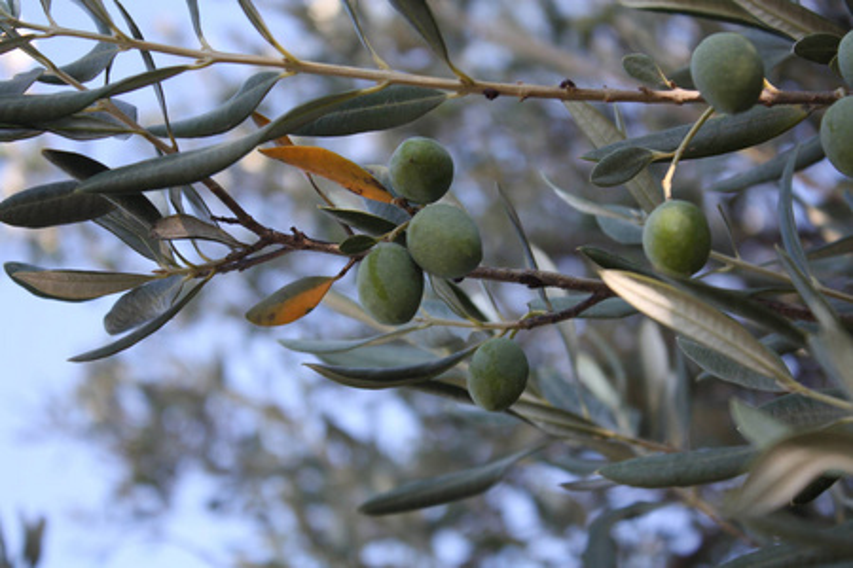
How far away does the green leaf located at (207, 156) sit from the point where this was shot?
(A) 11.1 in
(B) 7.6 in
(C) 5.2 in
A
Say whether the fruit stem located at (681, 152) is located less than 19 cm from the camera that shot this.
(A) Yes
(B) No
B
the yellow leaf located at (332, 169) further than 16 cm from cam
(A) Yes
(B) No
A
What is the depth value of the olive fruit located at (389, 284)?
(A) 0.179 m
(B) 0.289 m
B
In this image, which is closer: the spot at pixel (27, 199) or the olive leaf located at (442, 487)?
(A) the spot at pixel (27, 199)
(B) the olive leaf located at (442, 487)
A
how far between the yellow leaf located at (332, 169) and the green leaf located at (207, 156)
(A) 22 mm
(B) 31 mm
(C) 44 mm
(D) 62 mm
C
